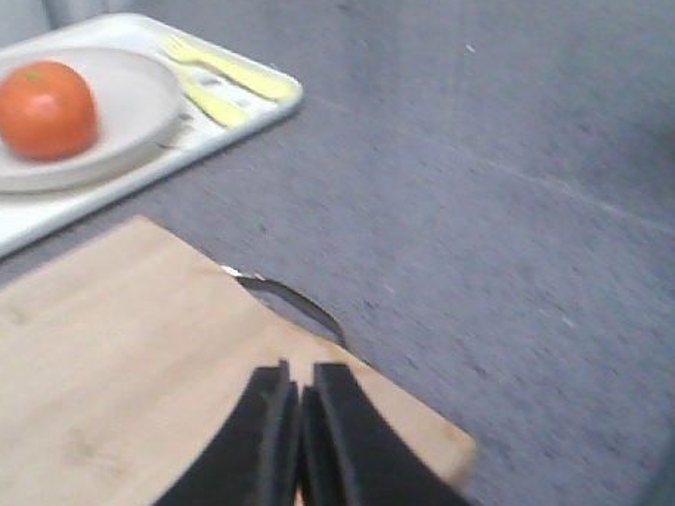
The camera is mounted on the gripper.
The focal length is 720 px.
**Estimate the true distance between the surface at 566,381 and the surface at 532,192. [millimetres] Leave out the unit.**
161

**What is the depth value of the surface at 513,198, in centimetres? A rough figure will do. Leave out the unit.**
47

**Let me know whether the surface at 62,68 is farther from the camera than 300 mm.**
yep

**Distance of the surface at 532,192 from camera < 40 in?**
yep

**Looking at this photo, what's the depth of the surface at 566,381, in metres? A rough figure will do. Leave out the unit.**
0.35

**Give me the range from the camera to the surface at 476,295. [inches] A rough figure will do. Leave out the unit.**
16

